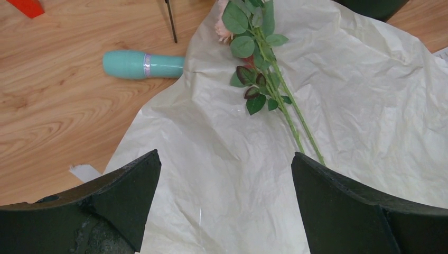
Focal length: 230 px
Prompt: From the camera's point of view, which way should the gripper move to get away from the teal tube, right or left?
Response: Right.

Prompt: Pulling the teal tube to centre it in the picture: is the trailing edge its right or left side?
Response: Left.

